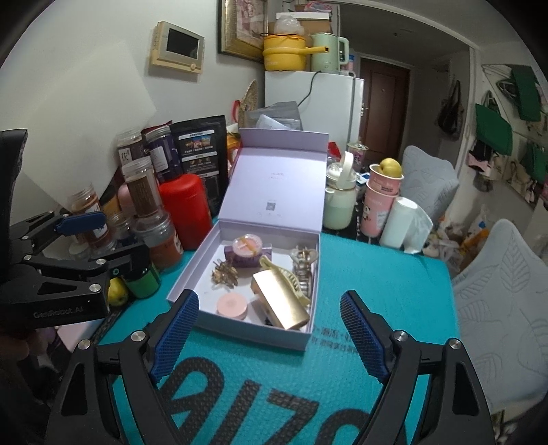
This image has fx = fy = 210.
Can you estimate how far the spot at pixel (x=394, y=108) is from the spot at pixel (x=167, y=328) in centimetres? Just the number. 408.9
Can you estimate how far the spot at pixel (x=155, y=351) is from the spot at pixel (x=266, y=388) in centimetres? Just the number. 24.2
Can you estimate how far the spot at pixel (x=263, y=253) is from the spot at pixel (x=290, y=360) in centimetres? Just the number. 19.9
